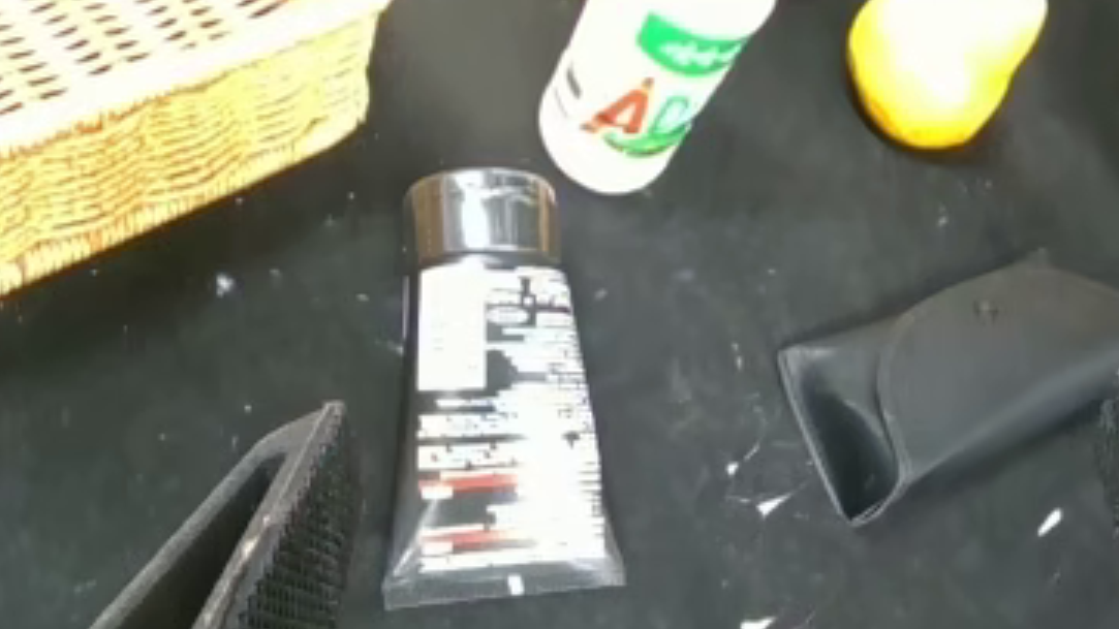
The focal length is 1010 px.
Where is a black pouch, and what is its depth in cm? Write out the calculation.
Pixel: (946, 382)
Opposite edges: (943, 293), (1018, 443)
Span in the image = sqrt((1018 - 943)**2 + (443 - 293)**2) = 168 px
Actual span ~ 6.4 cm
Depth = focal length * actual span / span in the image = 1010 * 6.4 / 168 = 38.5 cm
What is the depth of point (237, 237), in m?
0.314
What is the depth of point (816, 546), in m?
0.356
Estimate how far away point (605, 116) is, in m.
0.340
